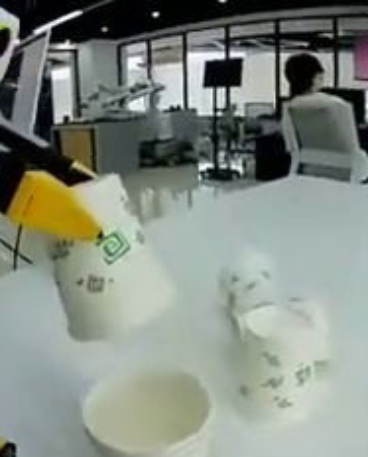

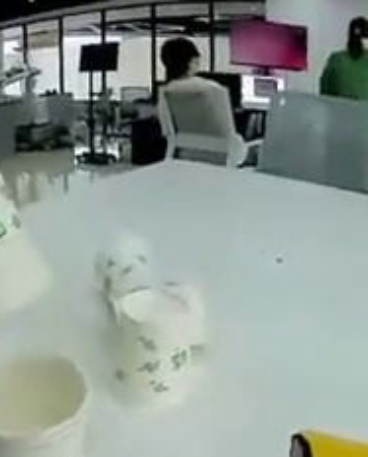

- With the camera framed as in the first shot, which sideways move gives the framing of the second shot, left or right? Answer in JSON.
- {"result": "right"}
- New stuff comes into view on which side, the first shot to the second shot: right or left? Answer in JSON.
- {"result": "right"}
